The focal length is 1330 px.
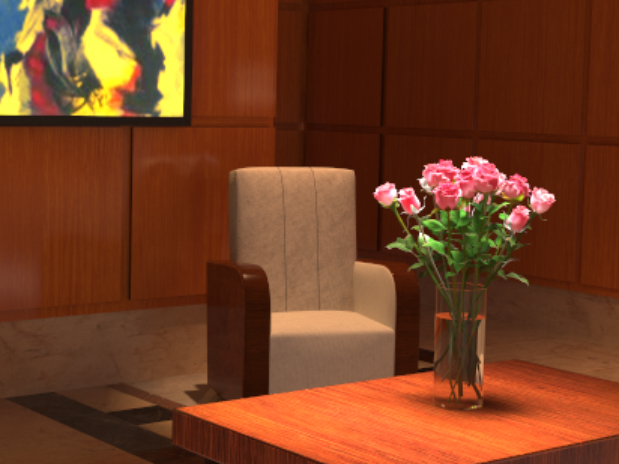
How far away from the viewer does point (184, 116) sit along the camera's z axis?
576 cm

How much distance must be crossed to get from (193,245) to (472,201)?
9.58 ft

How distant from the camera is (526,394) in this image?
337 centimetres

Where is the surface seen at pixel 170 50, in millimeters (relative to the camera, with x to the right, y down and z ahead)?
(-598, -782, 5688)

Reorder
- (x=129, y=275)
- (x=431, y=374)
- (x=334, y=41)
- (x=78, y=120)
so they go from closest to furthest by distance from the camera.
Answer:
(x=431, y=374)
(x=78, y=120)
(x=129, y=275)
(x=334, y=41)

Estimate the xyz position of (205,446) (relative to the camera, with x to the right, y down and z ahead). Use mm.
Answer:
(-235, 483, 2993)

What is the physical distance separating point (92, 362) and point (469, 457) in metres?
3.21

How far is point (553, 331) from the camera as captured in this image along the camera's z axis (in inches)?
295

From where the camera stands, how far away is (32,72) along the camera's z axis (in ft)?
17.3

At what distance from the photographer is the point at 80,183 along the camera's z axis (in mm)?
5546

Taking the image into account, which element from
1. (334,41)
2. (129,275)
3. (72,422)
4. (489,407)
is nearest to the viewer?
(489,407)

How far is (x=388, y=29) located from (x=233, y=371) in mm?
3722

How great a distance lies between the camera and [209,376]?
5.56 meters

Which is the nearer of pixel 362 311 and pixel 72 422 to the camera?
pixel 72 422

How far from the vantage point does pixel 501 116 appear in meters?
7.68

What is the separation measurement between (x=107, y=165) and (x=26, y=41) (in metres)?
0.66

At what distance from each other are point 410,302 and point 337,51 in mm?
3754

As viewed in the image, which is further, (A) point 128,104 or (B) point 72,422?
(A) point 128,104

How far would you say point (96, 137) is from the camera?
5.57m

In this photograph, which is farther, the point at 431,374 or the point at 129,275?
the point at 129,275

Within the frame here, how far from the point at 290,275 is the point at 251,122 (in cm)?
89

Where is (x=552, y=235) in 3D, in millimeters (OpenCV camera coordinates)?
(1336, 15, 7428)

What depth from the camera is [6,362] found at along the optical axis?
5.45m
